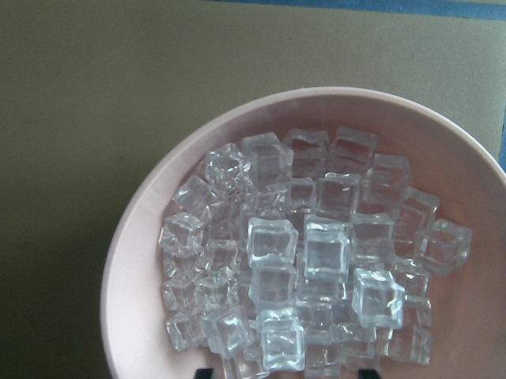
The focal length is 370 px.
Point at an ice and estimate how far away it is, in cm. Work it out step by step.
Pixel: (441, 246)
Edge pixels: (416, 237), (467, 257)
Size in the image = √((467 − 416)² + (257 − 237)²) = 55 px
True size ≈ 3.0 cm
Distance from the camera = focal length × true size ÷ size in the image = 370 × 3.0 ÷ 55 = 20.2 cm
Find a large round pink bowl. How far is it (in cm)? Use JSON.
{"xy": [454, 169], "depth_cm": 18.3}
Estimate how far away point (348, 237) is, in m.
0.201
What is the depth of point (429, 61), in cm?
24.9
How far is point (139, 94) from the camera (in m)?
0.243
